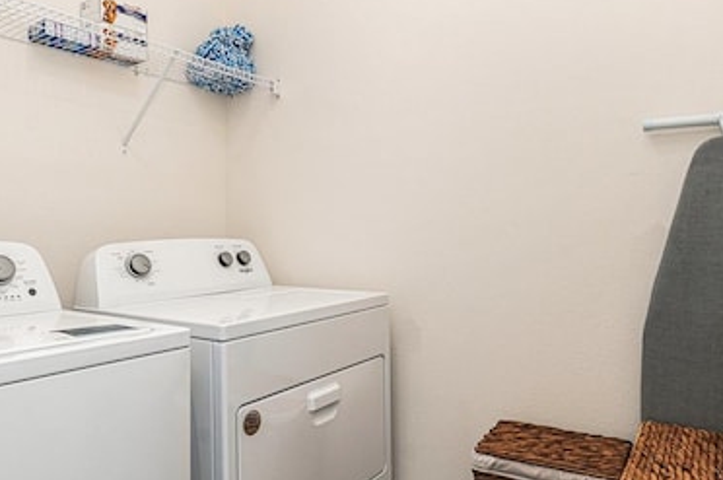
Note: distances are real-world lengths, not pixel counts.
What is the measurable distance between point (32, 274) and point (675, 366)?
1625 mm

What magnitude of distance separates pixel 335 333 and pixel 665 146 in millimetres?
1007

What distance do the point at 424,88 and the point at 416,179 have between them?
30 cm

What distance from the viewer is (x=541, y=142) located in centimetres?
171

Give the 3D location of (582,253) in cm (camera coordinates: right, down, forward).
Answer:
(62, 4, 165)

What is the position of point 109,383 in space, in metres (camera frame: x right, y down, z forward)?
(-0.46, 0.26, 1.04)

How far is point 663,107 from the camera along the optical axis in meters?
1.54

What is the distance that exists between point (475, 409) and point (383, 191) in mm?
761

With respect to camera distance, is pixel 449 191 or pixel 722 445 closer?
pixel 722 445

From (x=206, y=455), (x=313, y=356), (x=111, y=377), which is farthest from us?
(x=313, y=356)

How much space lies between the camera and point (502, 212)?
176cm

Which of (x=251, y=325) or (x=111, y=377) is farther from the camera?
(x=251, y=325)

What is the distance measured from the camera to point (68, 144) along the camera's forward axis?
180cm

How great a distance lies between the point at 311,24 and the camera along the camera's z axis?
2.13 meters

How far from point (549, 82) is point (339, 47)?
2.51 feet

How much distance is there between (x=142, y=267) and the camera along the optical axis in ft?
5.54

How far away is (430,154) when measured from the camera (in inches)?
74.2

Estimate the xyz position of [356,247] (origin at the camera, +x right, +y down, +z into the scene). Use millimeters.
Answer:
(-21, 26, 2037)

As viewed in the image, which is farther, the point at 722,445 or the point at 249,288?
the point at 249,288

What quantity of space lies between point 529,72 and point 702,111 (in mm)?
461

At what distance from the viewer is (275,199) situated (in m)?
2.23

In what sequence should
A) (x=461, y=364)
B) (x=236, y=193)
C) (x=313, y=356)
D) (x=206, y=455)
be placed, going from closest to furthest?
(x=206, y=455) < (x=313, y=356) < (x=461, y=364) < (x=236, y=193)

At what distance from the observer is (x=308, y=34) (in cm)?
214
